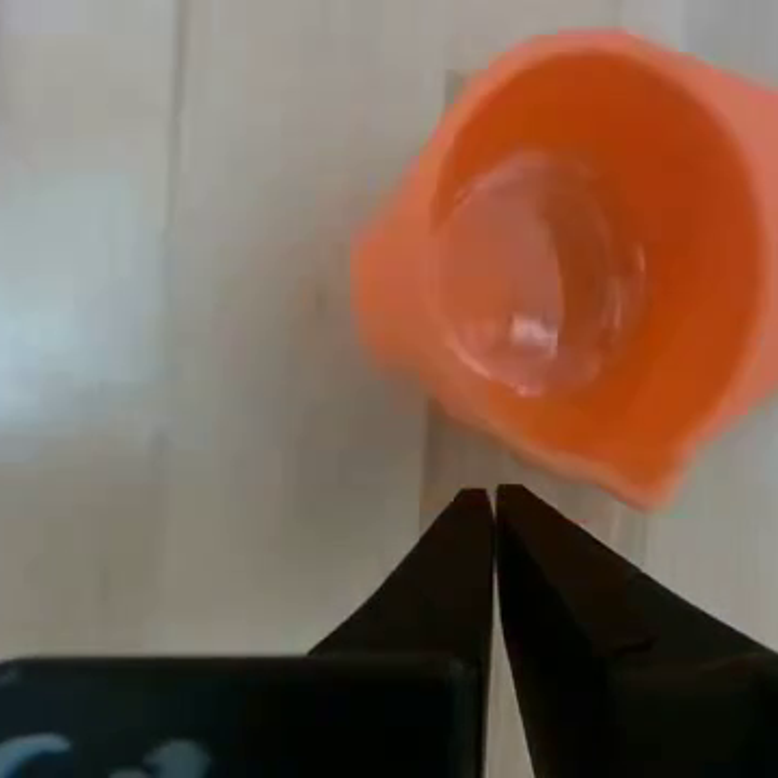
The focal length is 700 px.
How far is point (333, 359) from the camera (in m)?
0.117
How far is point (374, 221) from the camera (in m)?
0.117
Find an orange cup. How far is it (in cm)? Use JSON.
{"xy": [658, 225], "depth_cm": 11.6}
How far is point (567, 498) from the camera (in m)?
0.131
